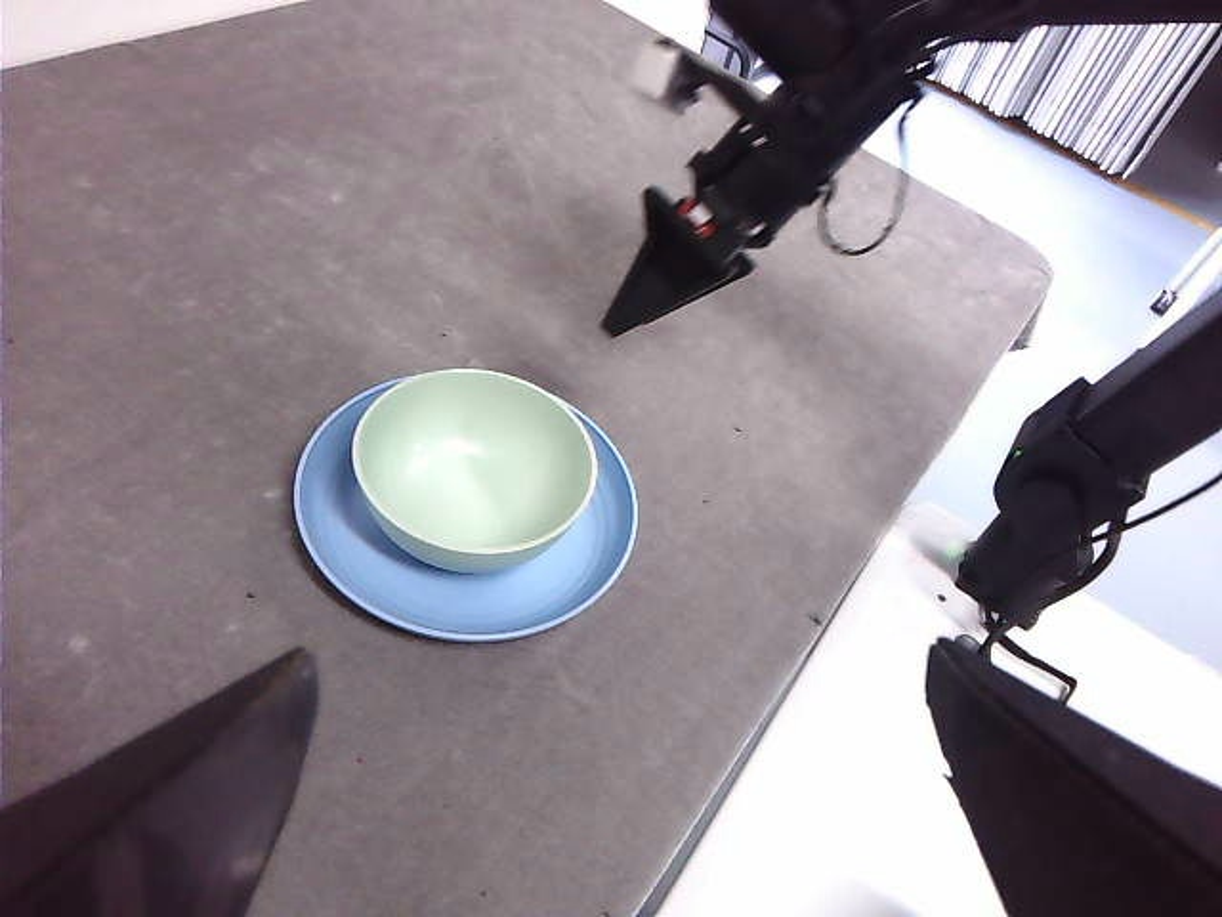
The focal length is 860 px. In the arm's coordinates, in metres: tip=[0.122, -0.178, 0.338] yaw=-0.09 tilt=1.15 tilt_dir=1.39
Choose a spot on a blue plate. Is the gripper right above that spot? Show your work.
Blue plate: at (524, 600)
Going straight down, the gripper lands: below the picture
Offset right in the picture ≈ 0.001 m
Offset up in the picture ≈ 0.227 m
Picture right, in the arm's axes = (cos(yaw), sin(yaw)) = (cos(-0.09), sin(-0.09)) = (0.996, -0.090)
Picture up, in the arm's axes = (-sin(yaw), cos(yaw)) = (0.090, 0.996)
Move = offset right * picture right + offset up * picture up = 0.001 * (0.996, -0.090) + 0.227 * (0.090, 0.996) = (0.021, 0.226) m
Target = tip + move = (0.122, -0.178) + (0.021, 0.226) = (0.143, 0.048) m
Length of the move = sqrt(0.021^2 + 0.226^2) = 0.227 m
Lined up (within 0.02 m)? 0.227 >= 0.02, so no
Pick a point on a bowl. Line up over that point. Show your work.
Bowl: at (472, 463)
Going straight down, the gripper lands: below the picture
Offset right in the picture ≈ -0.041 m
Offset up in the picture ≈ 0.321 m
Picture right, in the arm's axes = (cos(yaw), sin(yaw)) = (cos(-0.09), sin(-0.09)) = (0.996, -0.090)
Picture up, in the arm's axes = (-sin(yaw), cos(yaw)) = (0.090, 0.996)
Move = offset right * picture right + offset up * picture up = -0.041 * (0.996, -0.090) + 0.321 * (0.090, 0.996) = (-0.012, 0.323) m
Target = tip + move = (0.122, -0.178) + (-0.012, 0.323) = (0.110, 0.145) m
Length of the move = sqrt((-0.012)^2 + 0.323^2) = 0.323 m
Lined up to begin with (within 0.02 m)? 0.323 >= 0.02, so no
